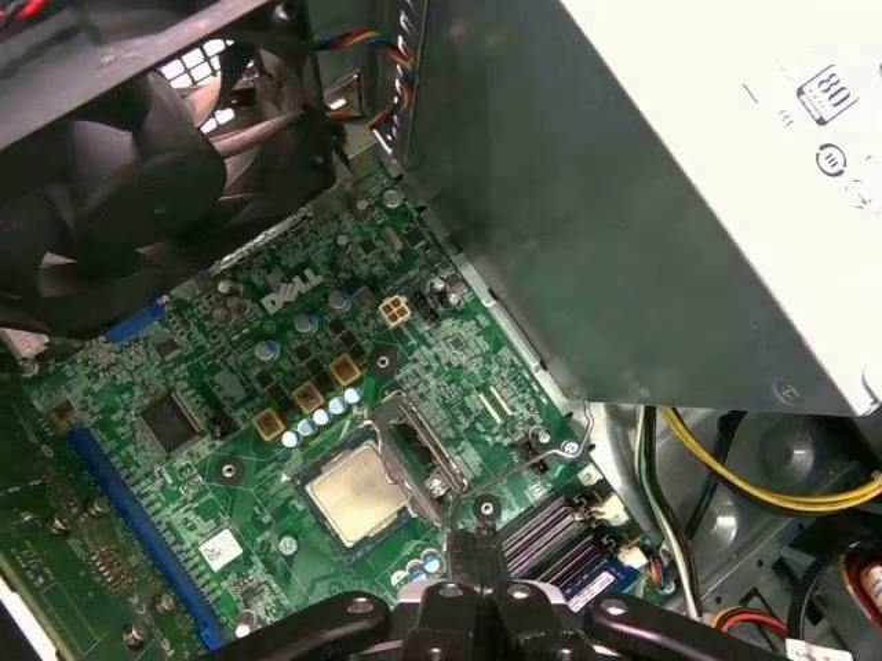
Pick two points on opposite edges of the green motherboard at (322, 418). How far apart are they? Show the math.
Physical span ≈ 17.9 cm
Endpoints: (30, 601), (491, 314)
Span in pixels = √((491 − 30)² + (601 − 314)²) = 543 px
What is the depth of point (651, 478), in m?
0.231
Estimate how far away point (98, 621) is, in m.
0.155
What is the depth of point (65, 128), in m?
0.106
